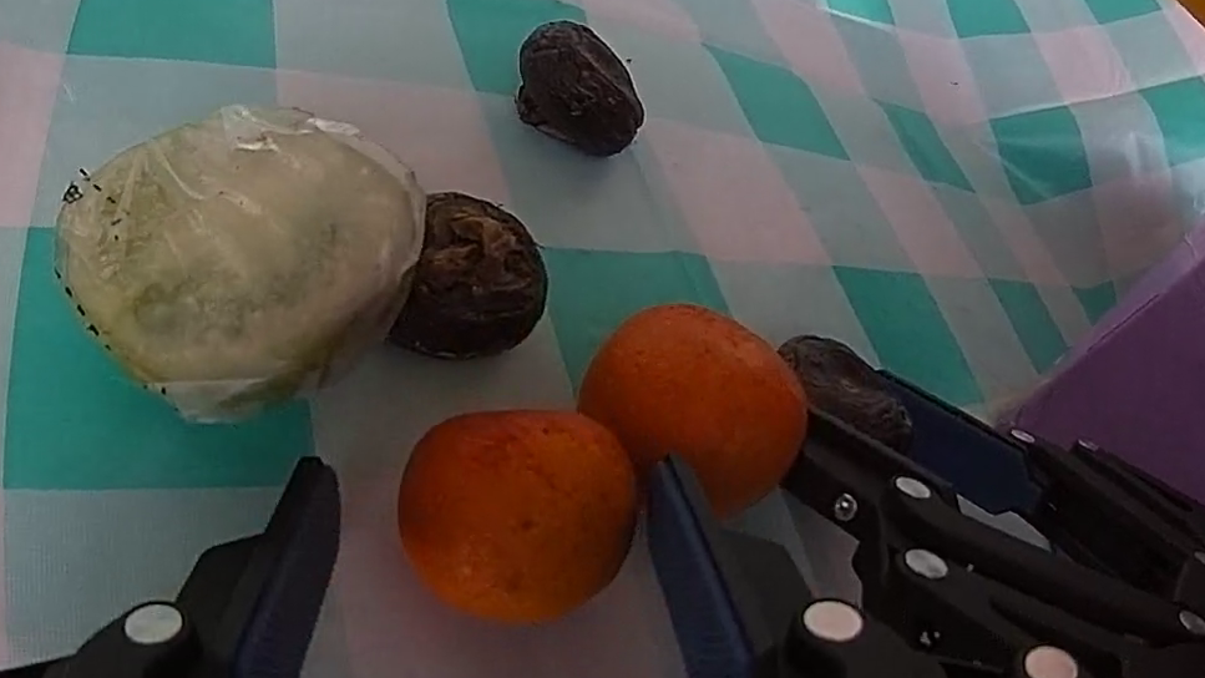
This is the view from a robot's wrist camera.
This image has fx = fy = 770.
Operator: Which side edge of the image does the dark round fruit seen at (843, 388) fail to be nearer to than the orange fruit seen at (516, 511), left or right?
Robot: left
Operator: Someone directly behind the camera, looking where it looks, wants to face the dark round fruit seen at (843, 388). Should they turn left or right?
Robot: right
Operator: To drag a selection box from the center of the orange fruit seen at (516, 511) to the center of the small dark fruit seen at (482, 281) in top-origin pixel coordinates, would the y displacement be negative or positive?
Robot: negative
Operator: Of the orange fruit seen at (516, 511) and the dark round fruit seen at (843, 388), is the dark round fruit seen at (843, 388) the one that isn't nearer the camera?
Robot: yes
